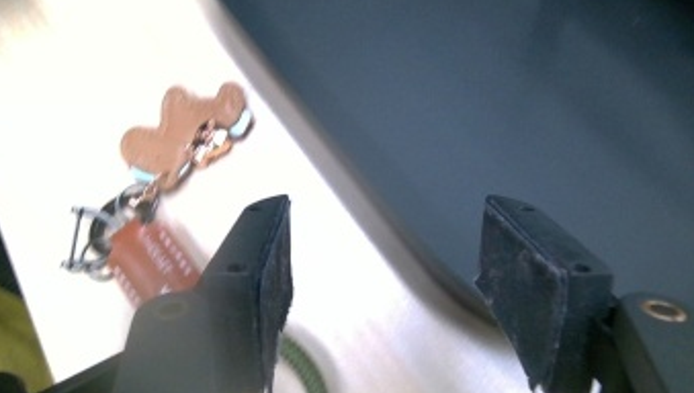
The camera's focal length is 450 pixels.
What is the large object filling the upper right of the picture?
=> It is a dark blue-grey tray.
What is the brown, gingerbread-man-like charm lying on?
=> The charm is lying on a white surface.
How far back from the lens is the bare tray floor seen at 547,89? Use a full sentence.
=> The bare tray floor seen at 547,89 has a depth from the camera of 17.7cm.
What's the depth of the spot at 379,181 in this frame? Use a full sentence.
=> From the viewpoint of this photo, the spot at 379,181 is 17.4cm away.
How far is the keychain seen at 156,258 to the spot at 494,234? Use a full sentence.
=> The Euclidean distance from the keychain seen at 156,258 to the spot at 494,234 measures 12.9cm.
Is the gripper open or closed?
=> It is open.
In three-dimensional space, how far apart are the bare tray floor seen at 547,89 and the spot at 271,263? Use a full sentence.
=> The direct distance between the bare tray floor seen at 547,89 and the spot at 271,263 works out to 14.6cm.
